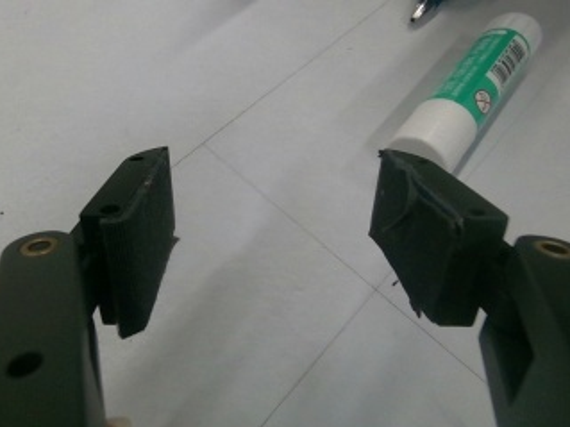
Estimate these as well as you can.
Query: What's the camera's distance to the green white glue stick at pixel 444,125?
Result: about 0.143 m
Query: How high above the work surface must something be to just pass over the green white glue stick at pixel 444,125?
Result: about 0.026 m
